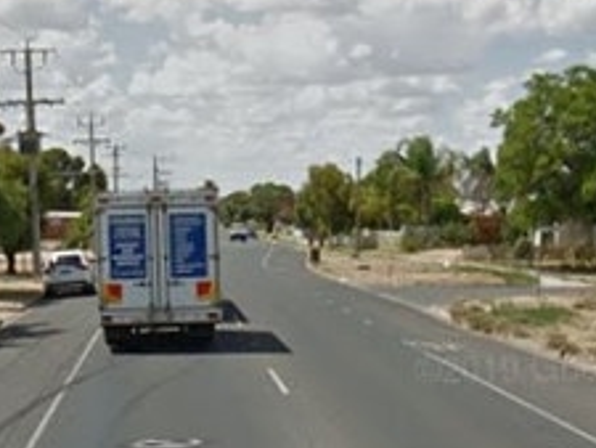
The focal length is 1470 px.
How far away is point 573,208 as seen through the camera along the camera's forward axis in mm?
59762

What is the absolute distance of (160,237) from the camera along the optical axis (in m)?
29.1

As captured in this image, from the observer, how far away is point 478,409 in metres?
19.9

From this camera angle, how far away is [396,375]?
24456mm

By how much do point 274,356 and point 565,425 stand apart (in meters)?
10.0

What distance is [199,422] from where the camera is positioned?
60.6 ft

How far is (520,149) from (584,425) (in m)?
42.9

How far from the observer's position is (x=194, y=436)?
681 inches

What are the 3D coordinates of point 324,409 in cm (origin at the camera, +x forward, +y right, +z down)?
(1974, 36, 250)

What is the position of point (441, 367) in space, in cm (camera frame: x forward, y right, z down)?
(2602, 254, 254)

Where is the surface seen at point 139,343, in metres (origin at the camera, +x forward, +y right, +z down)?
(30.51, -3.29, 2.47)

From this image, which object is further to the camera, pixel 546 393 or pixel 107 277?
pixel 107 277

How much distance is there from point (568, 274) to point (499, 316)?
27.6 metres

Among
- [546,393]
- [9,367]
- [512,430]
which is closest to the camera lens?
[512,430]

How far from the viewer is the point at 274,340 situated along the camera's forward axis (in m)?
31.3

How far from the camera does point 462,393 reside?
2181cm

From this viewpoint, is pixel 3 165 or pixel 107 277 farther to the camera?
pixel 3 165

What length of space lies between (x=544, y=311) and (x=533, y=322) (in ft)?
9.94

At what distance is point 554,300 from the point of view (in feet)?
146

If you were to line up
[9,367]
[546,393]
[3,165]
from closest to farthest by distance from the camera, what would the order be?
[546,393] < [9,367] < [3,165]

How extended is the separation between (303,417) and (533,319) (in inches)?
741

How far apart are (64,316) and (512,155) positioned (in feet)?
84.0
